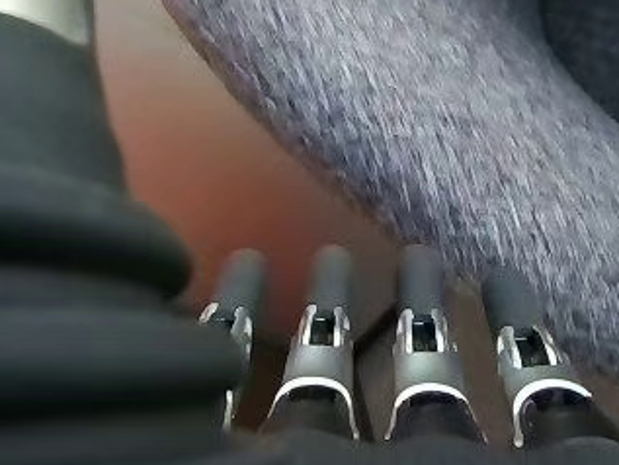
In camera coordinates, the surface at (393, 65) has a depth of 266 millimeters.
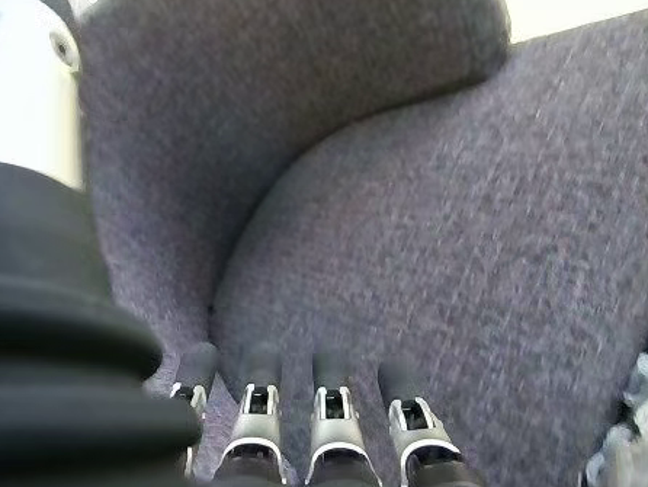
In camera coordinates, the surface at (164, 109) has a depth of 706 millimeters.
